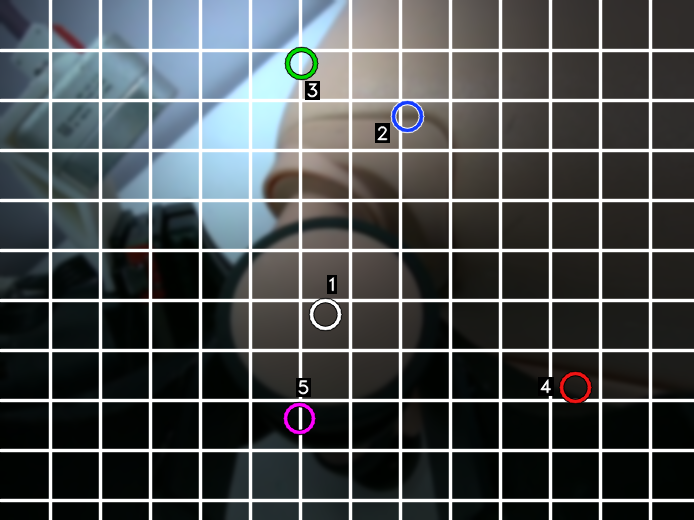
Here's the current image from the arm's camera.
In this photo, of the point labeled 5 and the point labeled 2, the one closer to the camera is the point labeled 5.
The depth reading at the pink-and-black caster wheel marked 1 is 10 cm.
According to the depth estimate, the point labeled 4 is 15 cm from the camera.
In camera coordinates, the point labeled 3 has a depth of 63 cm.
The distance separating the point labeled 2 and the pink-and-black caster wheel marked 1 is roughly 7 cm.
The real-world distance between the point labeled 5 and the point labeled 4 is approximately 11 cm.
